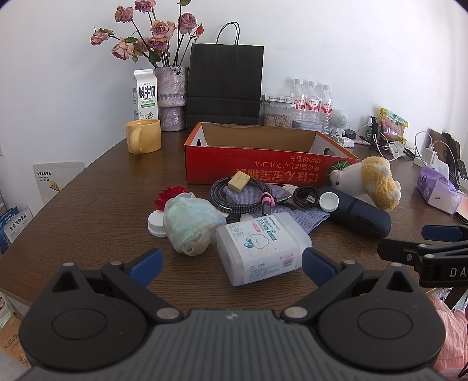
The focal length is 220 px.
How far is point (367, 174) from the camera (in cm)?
30.2
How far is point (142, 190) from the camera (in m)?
0.360
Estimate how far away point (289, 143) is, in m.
0.578
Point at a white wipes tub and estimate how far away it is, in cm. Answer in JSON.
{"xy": [260, 246], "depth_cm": 19.6}
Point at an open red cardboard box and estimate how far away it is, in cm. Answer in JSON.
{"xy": [263, 164], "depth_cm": 36.8}
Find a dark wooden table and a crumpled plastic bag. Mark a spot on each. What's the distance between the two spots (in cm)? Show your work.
Dark wooden table: pixel (96, 205), depth ≈ 30.9 cm
Crumpled plastic bag: pixel (187, 223), depth ≈ 21.4 cm
Difference in the image plane ≈ 17.8 cm
Depth difference = 30.9 - 21.4 = 9.5 cm
Straight-line distance = sqrt(difference in the image plane^2 + depth difference^2) = sqrt(17.8^2 + 9.5^2) = 20.2 cm
